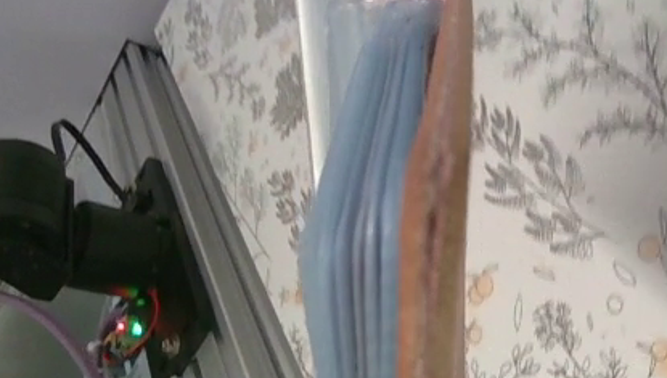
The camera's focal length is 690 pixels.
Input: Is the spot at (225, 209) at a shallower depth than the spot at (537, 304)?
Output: no
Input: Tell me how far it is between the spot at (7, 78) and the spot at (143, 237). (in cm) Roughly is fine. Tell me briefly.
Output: Around 33 centimeters.
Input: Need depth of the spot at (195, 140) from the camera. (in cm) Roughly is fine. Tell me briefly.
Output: The spot at (195, 140) sits about 55 centimeters away.
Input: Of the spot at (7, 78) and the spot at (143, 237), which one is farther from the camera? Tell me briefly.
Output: The spot at (7, 78), it's more distant.
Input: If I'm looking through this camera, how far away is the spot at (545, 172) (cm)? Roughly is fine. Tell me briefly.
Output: 27 centimeters, roughly.
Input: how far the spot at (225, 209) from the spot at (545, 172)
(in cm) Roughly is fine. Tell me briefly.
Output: About 26 centimeters apart.
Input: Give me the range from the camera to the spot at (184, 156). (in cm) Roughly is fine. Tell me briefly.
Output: Its depth is about 56 centimeters.
